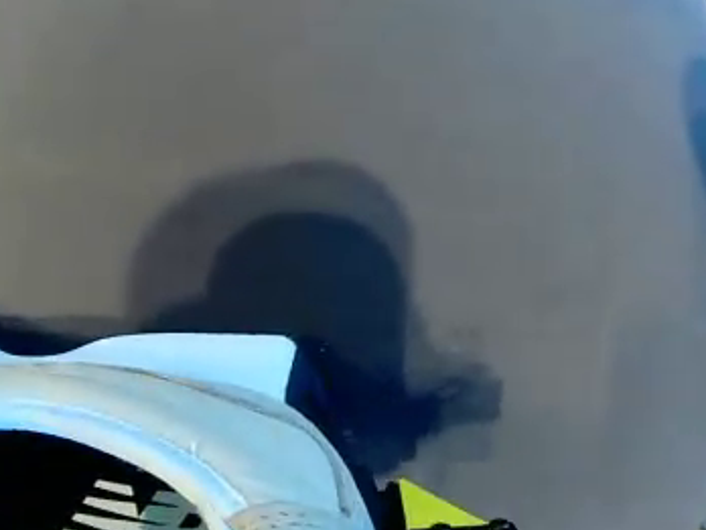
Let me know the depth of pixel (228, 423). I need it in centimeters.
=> 7.8 cm
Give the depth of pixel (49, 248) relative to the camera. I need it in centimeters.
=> 14.3 cm
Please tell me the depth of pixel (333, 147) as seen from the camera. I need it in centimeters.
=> 16.0 cm
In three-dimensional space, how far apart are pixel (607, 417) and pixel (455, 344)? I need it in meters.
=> 0.087 m
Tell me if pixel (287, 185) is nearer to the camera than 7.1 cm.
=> no
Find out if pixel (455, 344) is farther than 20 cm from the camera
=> no
